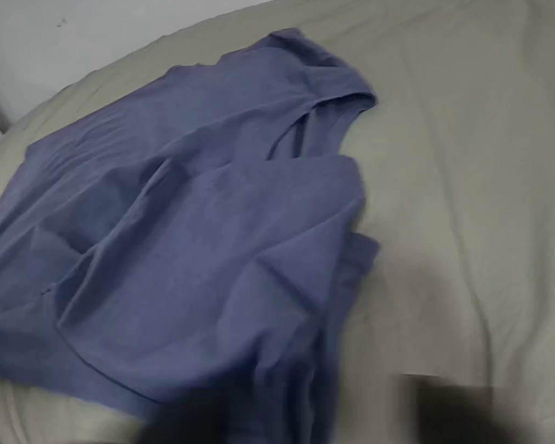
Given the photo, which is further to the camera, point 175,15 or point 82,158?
point 175,15

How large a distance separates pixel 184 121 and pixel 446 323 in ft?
1.034

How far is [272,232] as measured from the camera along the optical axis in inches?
8.98

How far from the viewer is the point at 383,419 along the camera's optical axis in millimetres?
134

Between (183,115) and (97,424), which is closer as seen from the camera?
(97,424)

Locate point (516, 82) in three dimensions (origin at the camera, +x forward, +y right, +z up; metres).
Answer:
(0.237, 0.241, 0.154)

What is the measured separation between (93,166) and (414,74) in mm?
387

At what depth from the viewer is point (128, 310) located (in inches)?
9.10

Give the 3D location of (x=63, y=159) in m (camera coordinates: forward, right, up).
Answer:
(0.417, -0.340, 0.104)

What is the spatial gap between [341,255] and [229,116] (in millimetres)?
168

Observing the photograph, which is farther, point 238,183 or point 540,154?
point 238,183

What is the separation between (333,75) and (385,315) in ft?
0.793

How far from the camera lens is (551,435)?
3.11 inches

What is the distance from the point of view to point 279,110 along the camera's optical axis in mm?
276

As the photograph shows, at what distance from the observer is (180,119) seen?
33.7 centimetres

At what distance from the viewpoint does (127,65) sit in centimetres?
73.3

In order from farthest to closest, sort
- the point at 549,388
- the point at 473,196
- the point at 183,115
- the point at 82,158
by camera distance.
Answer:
1. the point at 82,158
2. the point at 183,115
3. the point at 473,196
4. the point at 549,388

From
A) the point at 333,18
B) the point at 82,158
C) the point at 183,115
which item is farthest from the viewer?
the point at 333,18

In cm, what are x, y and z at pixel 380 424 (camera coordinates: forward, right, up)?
(13.5, 5.2, -10.8)

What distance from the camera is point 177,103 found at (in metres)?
0.370

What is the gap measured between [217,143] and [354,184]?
13.6 cm

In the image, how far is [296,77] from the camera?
31.4cm
